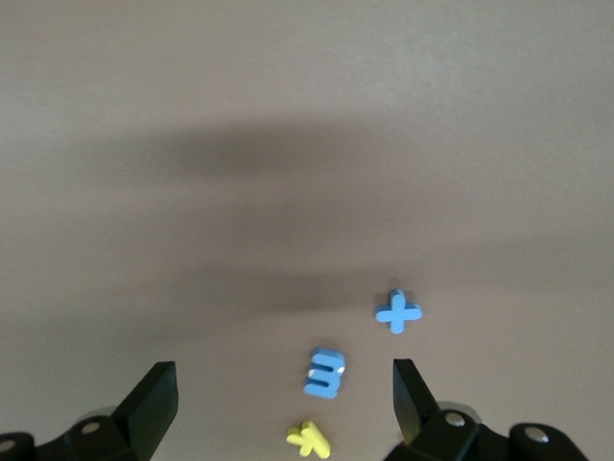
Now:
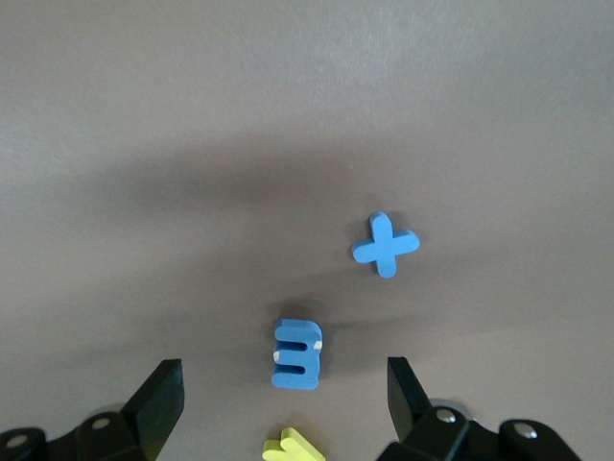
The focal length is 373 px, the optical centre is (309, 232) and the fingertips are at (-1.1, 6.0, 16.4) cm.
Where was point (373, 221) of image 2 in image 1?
[393, 296]
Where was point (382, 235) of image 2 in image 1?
[397, 306]
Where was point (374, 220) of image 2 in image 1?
[394, 296]
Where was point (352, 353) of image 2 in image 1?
[364, 378]
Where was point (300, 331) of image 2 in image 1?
[330, 358]
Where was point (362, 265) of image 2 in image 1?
[380, 323]
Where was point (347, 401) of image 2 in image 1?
[355, 410]
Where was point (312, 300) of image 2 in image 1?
[342, 339]
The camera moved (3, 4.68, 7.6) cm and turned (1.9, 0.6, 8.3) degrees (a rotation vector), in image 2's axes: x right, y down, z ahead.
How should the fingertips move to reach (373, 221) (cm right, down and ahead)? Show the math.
In image 1: (393, 296)
Lens distortion: small
Without the rotation = (393, 296) rotated by (-1.9, -0.6, -8.3) degrees = (399, 296)
Shift in y = 296 − 221 = 75 px
Pixels from centre = 296 − 232 = 64 px
Depth = (focal length × move down − pixels from centre × move ahead) ÷ shift = (373 × 4.68 − 64 × 7.6) ÷ 75 = (1745.64 − 486.4) ÷ 75 = 1259.24 ÷ 75 = 16.8 cm
Right of the camera = (x − centre x) × depth ÷ focal length = (373 − 309) × 16.8 ÷ 373 = 2.9 cm
Down from the camera = (y − centre y) × depth ÷ focal length = (221 − 232) × 16.8 ÷ 373 = -0.5 cm
Offset = (right, down, depth) − fingertips = (2.9, -0.5, 16.8) − (-1.1, 6.0, 16.4) = (4.0, -6.5, 0.4) cm
Between the fingers? no
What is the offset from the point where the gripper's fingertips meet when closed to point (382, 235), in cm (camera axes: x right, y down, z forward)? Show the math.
In image 1: (397, 306)
Lens distortion: small
Without the rotation = (397, 306) rotated by (-1.9, -0.6, -8.3) degrees = (404, 305)
Shift in y = 305 − 235 = 70 px
Pixels from centre = 305 − 232 = 73 px
Depth = (focal length × move down − pixels from centre × move ahead) ÷ shift = (373 × 4.68 − 73 × 7.6) ÷ 70 = (1745.64 − 554.8) ÷ 70 = 1190.84 ÷ 70 = 17.0 cm
Right of the camera = (x − centre x) × depth ÷ focal length = (382 − 309) × 17.0 ÷ 373 = 3.3 cm
Down from the camera = (y − centre y) × depth ÷ focal length = (235 − 232) × 17.0 ÷ 373 = 0.1 cm
Offset = (right, down, depth) − fingertips = (3.3, 0.1, 17.0) − (-1.1, 6.0, 16.4) = (4.4, -5.9, 0.6) cm
Between the fingers? no
